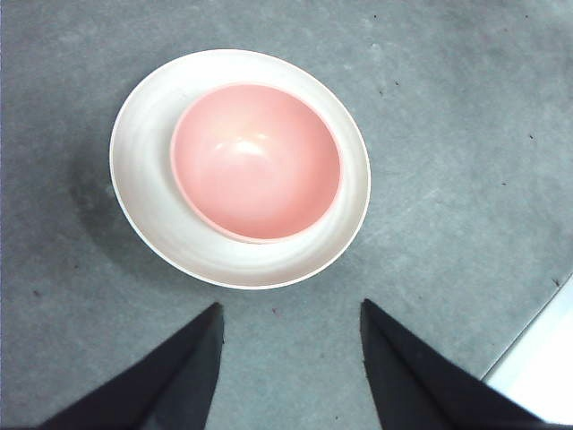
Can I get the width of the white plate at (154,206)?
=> I'd estimate 199 millimeters.
